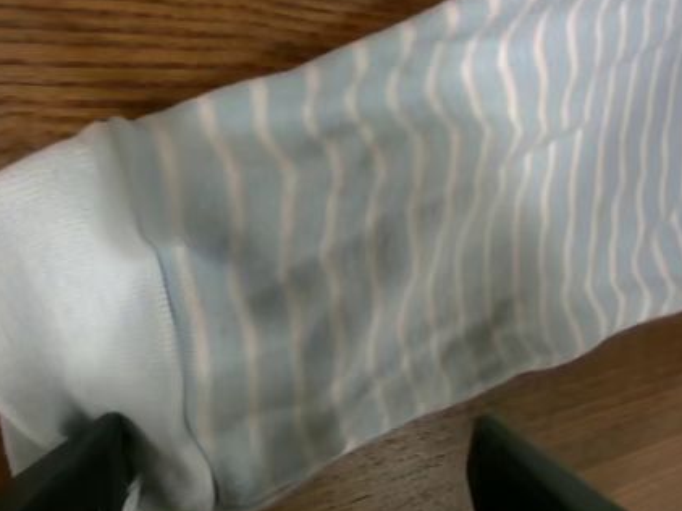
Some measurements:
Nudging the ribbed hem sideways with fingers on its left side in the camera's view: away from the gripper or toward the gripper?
Toward the gripper
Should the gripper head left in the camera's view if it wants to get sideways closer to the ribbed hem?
Yes
